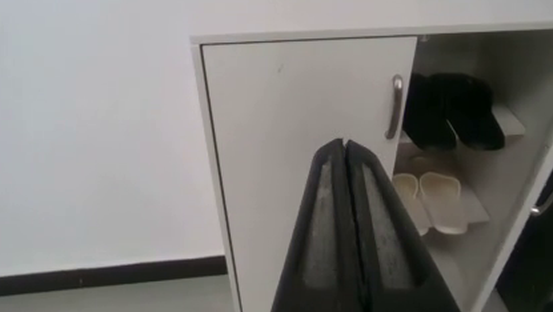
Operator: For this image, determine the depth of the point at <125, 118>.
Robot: 81.3 cm.
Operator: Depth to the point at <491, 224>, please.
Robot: 77.9 cm.
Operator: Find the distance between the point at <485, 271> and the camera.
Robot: 79.0 cm.
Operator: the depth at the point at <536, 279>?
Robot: 88.0 cm.
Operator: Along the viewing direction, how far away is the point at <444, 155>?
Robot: 91.7 cm.
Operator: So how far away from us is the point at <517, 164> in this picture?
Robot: 68.0 cm.
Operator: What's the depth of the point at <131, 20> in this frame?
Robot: 71.2 cm.
